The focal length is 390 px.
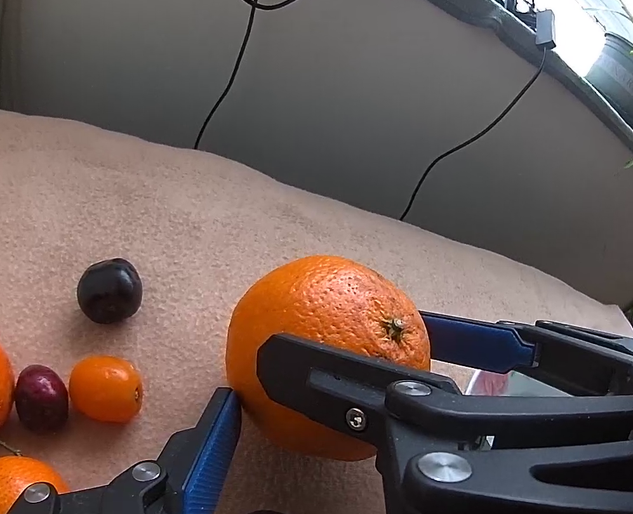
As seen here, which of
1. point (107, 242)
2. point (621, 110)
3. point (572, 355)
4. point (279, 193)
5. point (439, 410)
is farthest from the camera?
point (621, 110)

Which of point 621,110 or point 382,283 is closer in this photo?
point 382,283

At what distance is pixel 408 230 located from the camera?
292 mm

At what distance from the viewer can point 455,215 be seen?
46.3cm

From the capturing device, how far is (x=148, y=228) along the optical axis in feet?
0.610

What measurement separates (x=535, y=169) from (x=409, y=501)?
0.479 m

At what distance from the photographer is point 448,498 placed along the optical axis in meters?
0.041

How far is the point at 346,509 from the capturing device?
133 millimetres

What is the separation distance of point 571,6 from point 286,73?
52.2cm

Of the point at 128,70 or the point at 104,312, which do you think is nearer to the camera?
the point at 104,312

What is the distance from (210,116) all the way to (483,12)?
28.5 cm

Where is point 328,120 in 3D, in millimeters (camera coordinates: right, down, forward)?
(11, -135, 369)

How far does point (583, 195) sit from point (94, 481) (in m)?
0.596

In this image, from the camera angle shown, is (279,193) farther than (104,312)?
Yes

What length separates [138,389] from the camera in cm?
12.2

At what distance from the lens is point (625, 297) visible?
2.169ft

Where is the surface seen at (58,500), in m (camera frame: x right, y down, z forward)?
(-0.058, 0.052, 0.059)

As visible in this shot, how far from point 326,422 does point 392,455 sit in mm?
28

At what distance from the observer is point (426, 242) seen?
292 mm

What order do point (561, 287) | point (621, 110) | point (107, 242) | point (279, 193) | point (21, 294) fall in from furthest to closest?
point (621, 110), point (561, 287), point (279, 193), point (107, 242), point (21, 294)

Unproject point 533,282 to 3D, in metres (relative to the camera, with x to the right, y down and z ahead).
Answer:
(0.206, 0.020, 0.332)

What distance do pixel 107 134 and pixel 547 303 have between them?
1.274 feet

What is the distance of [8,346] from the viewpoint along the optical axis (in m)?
0.117
